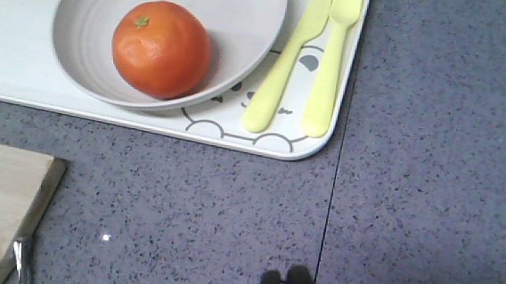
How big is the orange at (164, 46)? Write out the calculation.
Physical size ≈ 7.0 cm
Edges: (131, 85), (192, 14)
Apparent size = √((192 − 131)² + (85 − 14)²) = 94 px
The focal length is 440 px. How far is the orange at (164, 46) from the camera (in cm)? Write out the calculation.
Distance from the camera = focal length × physical size / apparent size = 440 × 7.0 / 94 = 32.8 cm
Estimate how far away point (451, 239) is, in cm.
29.6
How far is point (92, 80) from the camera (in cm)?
36.4
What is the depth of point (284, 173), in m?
0.33
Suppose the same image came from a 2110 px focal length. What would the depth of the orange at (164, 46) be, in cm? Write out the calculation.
Distance from the camera = focal length × physical size / apparent size = 2110 × 7.0 / 94 = 157.1 cm
